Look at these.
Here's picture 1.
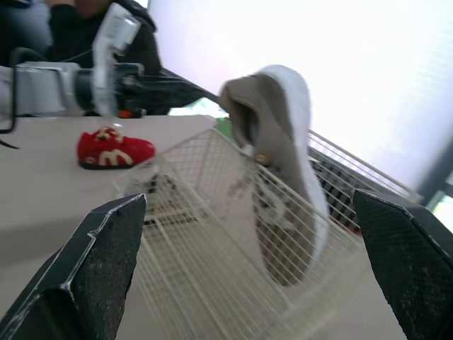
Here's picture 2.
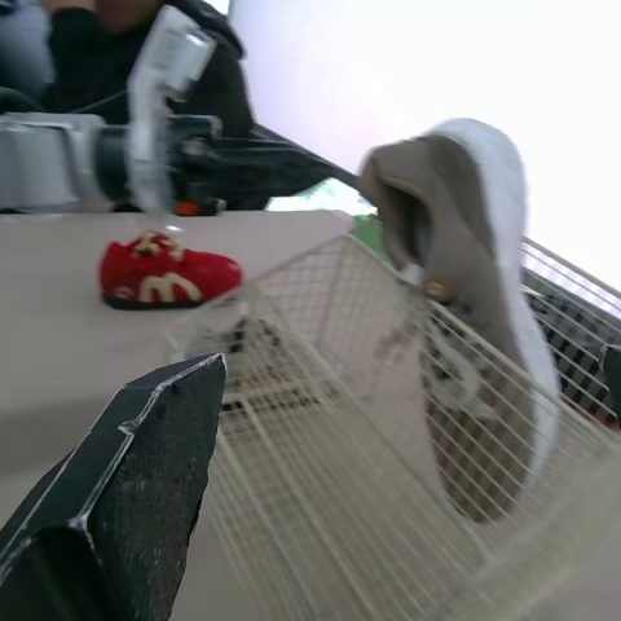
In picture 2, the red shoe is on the left.
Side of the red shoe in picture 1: left.
